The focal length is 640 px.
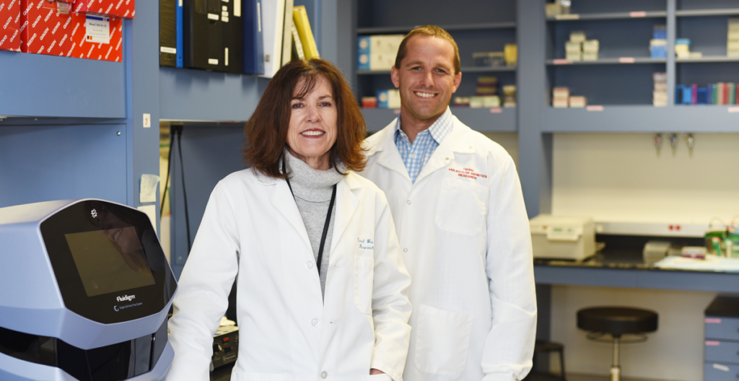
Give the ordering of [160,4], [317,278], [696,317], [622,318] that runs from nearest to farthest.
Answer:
[317,278], [160,4], [622,318], [696,317]

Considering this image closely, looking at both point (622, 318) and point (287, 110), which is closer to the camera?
point (287, 110)

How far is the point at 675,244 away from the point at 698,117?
0.92 metres

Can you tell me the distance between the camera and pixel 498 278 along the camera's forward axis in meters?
1.82

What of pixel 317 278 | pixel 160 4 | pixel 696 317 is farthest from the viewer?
pixel 696 317

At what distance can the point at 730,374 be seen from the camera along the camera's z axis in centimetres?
346

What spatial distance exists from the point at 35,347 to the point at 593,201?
14.0 feet

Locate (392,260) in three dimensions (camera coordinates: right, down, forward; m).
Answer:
(0.05, 0.17, 1.53)

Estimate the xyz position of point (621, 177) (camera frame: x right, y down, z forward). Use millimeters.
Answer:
(1804, -95, 4602)

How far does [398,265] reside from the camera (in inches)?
60.7

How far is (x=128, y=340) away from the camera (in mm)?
1077

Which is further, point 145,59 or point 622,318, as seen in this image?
point 622,318

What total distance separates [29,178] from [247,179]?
688 millimetres

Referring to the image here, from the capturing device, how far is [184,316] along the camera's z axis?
1282 mm

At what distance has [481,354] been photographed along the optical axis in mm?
1842

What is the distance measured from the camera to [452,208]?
72.6 inches

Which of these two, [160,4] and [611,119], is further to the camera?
[611,119]

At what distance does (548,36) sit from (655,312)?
195 cm

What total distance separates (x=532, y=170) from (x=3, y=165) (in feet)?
11.0

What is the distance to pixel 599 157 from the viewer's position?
4.66 m

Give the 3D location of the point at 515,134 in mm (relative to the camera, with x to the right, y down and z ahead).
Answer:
(1116, -427, 4914)

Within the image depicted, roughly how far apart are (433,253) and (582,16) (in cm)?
302

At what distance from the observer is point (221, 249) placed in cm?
136
